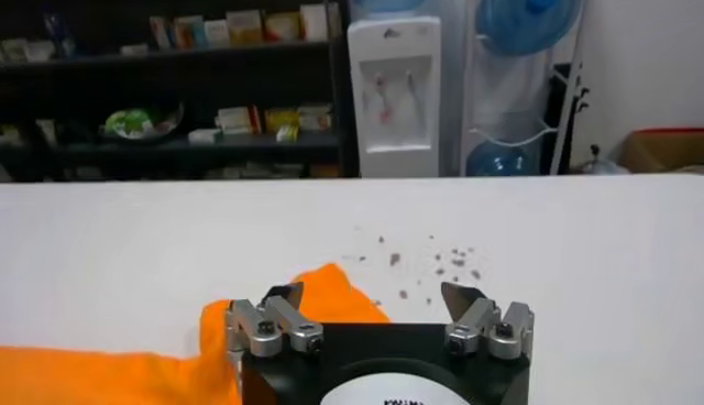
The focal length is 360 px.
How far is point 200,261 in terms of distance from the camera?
34.8 centimetres

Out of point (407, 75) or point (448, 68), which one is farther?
point (448, 68)

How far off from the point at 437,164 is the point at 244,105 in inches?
37.99

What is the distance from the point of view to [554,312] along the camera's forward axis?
25.7 cm

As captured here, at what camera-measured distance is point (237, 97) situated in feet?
5.593

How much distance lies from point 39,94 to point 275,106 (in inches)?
48.97

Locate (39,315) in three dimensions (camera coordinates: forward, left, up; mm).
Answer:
(308, 273, -96)

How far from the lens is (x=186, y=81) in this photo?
1.698m

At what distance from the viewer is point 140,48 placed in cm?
158.1

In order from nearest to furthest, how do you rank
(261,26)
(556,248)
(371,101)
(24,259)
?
(556,248) < (24,259) < (371,101) < (261,26)

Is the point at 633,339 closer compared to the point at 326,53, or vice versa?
the point at 633,339

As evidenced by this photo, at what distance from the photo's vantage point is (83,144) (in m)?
1.710

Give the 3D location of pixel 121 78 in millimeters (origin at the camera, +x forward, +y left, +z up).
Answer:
(1730, 1137, 606)

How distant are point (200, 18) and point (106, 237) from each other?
1456 millimetres

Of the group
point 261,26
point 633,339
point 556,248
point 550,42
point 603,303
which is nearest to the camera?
point 633,339

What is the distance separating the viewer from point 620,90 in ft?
4.890

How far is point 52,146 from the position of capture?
168.2 cm

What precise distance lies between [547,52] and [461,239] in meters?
1.450

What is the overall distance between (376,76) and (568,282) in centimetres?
107.3

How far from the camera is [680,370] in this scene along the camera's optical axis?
0.213 m

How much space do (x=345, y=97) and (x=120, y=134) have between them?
1020 millimetres

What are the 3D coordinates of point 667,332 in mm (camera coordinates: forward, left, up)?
(234, -204, -84)

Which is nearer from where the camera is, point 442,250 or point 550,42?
point 442,250
